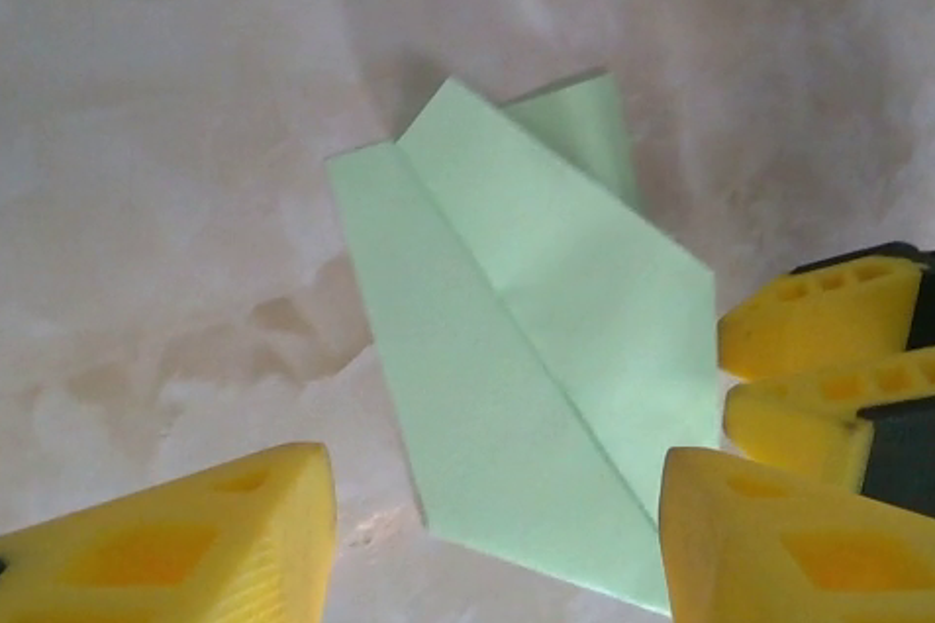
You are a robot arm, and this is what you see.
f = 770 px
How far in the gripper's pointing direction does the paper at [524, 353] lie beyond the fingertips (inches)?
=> 3.9 inches in the pointing direction.
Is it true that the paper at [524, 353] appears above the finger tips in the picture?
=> Yes.
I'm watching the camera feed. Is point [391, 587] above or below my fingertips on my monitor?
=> In the frame, point [391, 587] is below the fingertips.
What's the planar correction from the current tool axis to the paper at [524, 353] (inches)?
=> It's 0.3 inches to the right and 2.2 inches down.
